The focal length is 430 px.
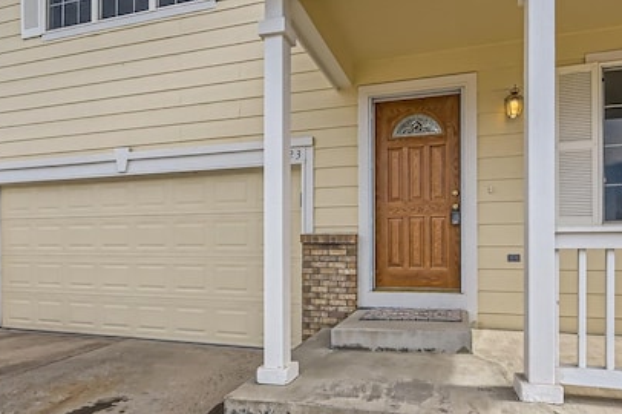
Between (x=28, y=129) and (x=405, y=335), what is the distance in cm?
526

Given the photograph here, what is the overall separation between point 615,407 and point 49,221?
608cm

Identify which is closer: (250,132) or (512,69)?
(512,69)

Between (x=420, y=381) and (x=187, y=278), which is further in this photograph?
(x=187, y=278)

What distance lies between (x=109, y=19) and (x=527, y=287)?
535cm

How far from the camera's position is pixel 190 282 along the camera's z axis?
15.8 feet

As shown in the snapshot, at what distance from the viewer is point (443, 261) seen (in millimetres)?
3780

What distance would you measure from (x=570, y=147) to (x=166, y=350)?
13.9 ft

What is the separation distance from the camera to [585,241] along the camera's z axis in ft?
6.75

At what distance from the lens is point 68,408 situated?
2.98 metres

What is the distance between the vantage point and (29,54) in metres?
5.80

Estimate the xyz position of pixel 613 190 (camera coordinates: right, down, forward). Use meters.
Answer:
(2.48, -0.13, 3.39)

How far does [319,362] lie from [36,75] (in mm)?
5146

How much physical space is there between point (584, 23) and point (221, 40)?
3390mm

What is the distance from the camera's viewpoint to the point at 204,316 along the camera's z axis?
4722 millimetres

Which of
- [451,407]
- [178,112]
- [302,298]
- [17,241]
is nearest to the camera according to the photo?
[451,407]

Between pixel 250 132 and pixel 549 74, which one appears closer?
pixel 549 74

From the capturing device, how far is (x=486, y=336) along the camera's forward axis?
334 cm

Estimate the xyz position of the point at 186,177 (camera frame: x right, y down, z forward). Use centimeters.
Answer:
(-136, -30, 498)

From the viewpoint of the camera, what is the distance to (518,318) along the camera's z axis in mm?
3491

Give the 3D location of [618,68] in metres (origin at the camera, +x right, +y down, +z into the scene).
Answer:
(2.51, -1.12, 3.47)

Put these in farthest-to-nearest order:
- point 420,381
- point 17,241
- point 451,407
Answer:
point 17,241
point 420,381
point 451,407

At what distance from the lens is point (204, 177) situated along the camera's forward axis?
16.1ft
